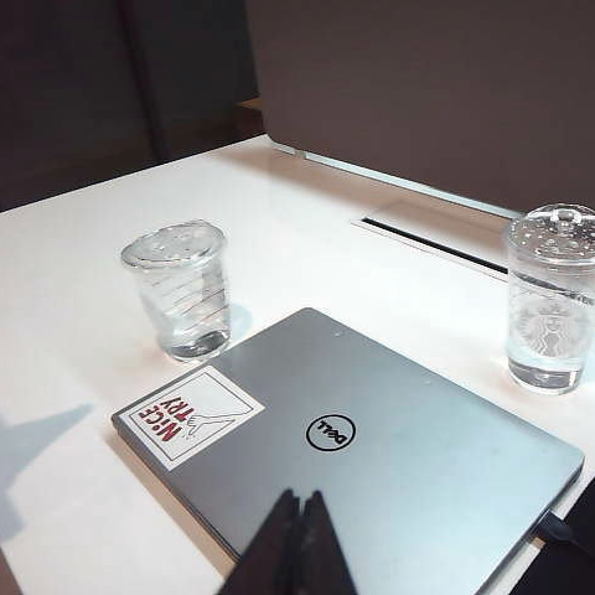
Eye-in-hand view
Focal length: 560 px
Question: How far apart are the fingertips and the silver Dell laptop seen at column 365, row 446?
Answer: 35.5 cm

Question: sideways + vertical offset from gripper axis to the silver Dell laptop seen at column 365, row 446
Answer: 0.9 cm right / 24.9 cm down

